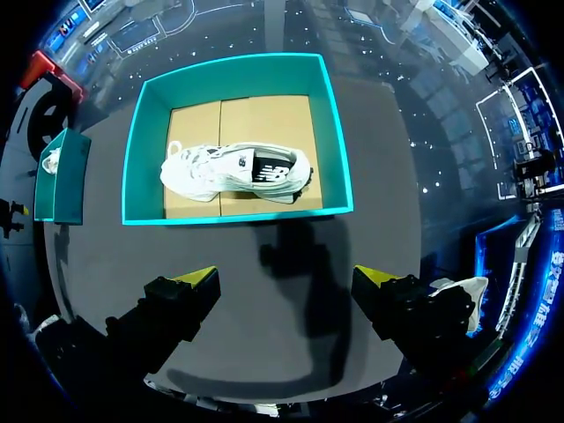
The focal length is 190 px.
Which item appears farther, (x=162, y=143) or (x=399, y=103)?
(x=399, y=103)

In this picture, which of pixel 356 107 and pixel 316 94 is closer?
pixel 316 94

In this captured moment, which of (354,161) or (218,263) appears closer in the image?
(218,263)

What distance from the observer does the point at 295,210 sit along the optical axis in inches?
15.01

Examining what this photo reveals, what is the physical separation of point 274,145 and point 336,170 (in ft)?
0.35

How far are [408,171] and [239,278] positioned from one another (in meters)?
0.48

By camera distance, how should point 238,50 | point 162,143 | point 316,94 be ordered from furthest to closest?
point 238,50
point 162,143
point 316,94

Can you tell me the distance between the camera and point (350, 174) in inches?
15.66

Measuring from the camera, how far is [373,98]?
424 mm

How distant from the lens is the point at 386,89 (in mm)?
431

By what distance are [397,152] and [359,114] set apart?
142 mm

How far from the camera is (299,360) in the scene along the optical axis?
0.35 meters

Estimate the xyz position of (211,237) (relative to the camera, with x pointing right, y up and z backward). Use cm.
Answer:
(-15.7, -7.2, -36.7)

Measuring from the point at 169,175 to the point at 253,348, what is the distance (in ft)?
1.41

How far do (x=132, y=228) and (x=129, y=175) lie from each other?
0.637 feet

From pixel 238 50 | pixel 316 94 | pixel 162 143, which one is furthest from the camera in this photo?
pixel 238 50

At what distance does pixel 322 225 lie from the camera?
383mm

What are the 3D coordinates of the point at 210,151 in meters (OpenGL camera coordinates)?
(-0.131, 0.090, -0.296)

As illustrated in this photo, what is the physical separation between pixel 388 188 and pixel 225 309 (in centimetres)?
47.1

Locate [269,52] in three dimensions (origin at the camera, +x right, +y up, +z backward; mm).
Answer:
(-50, 448, -421)

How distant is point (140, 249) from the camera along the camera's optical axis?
0.35 m

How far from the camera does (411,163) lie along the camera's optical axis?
0.41m

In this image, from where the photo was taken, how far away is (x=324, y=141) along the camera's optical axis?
322mm
